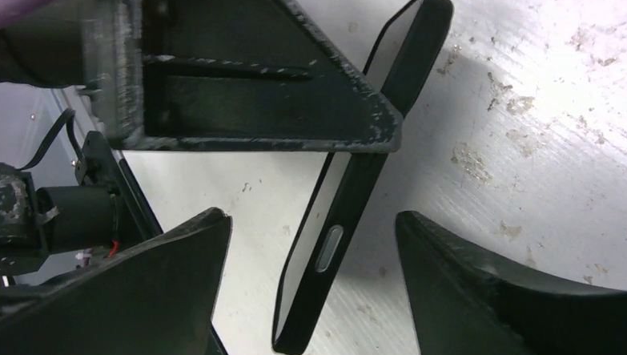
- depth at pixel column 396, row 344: 19 centimeters.
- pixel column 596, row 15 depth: 13 centimeters.
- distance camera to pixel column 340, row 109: 11 centimeters.
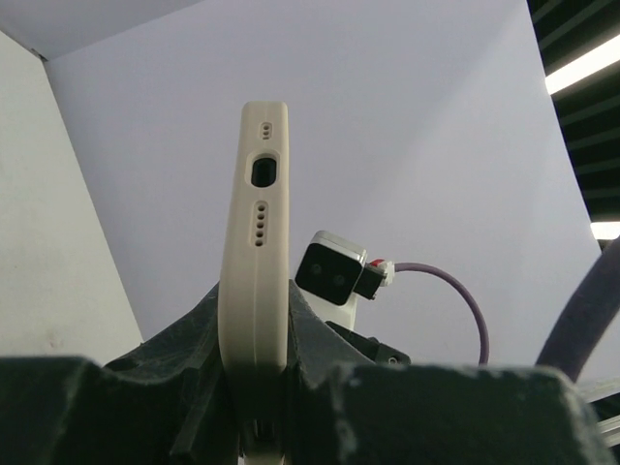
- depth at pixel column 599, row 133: 204 centimeters.
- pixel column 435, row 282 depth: 86 centimeters.
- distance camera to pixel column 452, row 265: 84 centimeters.
